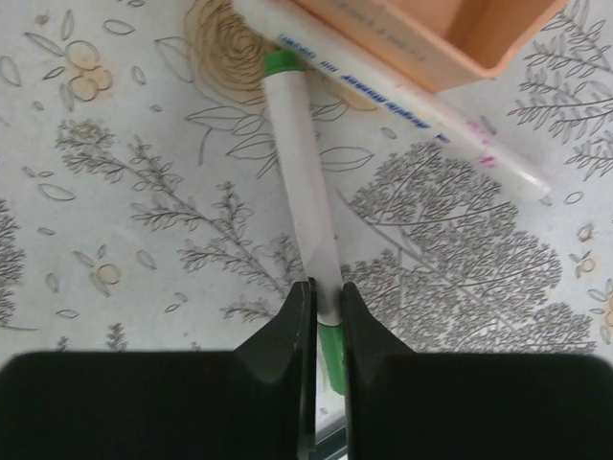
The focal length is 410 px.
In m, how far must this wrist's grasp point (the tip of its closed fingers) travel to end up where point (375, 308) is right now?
0.023

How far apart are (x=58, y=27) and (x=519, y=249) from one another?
0.577 feet

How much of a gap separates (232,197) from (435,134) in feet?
0.242

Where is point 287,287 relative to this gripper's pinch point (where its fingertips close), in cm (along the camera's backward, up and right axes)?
(-0.5, -0.1, -1.5)

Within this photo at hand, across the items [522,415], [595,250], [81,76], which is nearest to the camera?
[522,415]

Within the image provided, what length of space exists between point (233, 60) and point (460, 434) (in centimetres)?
13.3

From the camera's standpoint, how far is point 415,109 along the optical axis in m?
0.133

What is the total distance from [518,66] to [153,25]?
0.123 m

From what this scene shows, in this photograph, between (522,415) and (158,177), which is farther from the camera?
(158,177)

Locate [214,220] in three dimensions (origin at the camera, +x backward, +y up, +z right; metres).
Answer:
(-0.147, 0.003, -0.032)

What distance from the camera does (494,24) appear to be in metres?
0.116

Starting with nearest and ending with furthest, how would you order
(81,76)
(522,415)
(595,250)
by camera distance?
(522,415) → (81,76) → (595,250)

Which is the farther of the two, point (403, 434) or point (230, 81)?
point (230, 81)

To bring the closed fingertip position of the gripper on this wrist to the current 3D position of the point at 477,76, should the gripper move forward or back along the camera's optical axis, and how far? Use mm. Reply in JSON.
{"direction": "back", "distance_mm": 47}

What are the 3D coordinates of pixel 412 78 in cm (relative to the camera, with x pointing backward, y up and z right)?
(-13.4, 5.0, 3.5)

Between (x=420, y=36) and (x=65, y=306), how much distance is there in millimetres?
146

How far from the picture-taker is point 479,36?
0.125 m

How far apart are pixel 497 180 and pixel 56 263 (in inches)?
6.30

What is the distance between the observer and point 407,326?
6.29 inches

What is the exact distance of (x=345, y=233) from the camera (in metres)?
0.150

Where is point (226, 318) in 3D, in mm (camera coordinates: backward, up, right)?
(-155, -33, -30)

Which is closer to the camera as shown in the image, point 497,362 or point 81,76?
point 497,362

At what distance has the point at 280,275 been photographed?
0.501 ft

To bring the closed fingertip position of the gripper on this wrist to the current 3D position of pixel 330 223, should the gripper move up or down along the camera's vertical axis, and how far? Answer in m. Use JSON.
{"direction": "up", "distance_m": 0.022}

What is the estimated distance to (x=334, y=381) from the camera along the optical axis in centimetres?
16.1

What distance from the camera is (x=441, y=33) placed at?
0.134 metres

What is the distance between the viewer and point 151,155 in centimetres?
14.2
